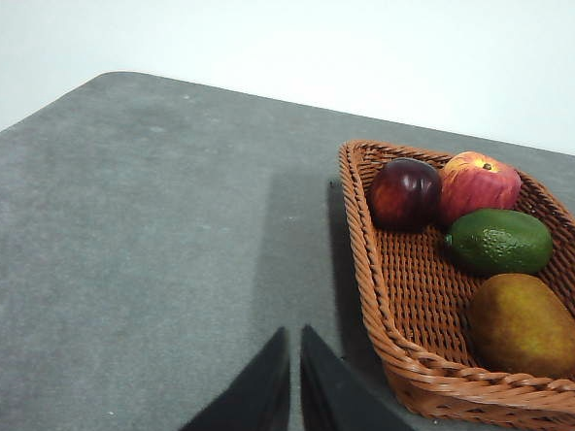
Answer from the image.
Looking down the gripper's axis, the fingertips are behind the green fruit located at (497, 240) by eight inches.
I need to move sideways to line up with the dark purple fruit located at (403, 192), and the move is three inches to the right.
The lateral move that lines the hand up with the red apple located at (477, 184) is six inches to the right.
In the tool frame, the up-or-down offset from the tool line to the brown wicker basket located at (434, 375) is two inches down.
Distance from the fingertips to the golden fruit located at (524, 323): seven inches.
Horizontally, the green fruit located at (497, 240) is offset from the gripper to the right.
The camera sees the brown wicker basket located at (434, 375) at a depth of eight inches.
